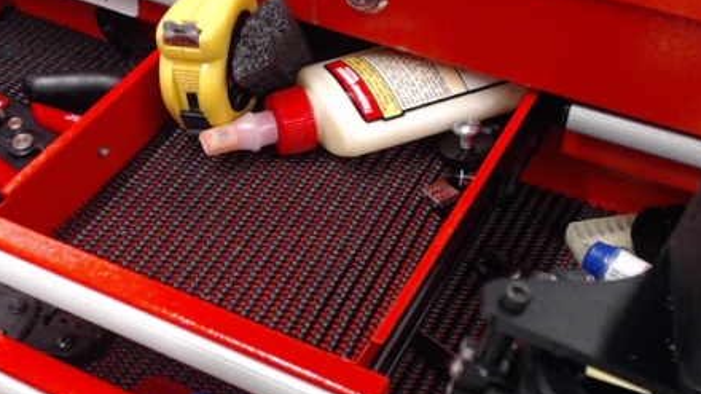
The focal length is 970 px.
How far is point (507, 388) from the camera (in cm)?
19.1
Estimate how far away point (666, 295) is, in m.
0.192
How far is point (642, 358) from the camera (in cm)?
17.8
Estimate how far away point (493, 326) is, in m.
0.180
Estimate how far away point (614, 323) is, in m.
0.183
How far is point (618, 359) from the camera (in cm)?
17.7
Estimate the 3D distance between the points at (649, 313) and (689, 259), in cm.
1.4
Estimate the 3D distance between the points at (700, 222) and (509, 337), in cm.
4.4
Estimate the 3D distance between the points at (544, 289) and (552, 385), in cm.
1.9
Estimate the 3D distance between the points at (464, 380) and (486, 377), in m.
0.004
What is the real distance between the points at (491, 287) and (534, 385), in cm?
2.1
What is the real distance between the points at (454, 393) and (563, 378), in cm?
2.2
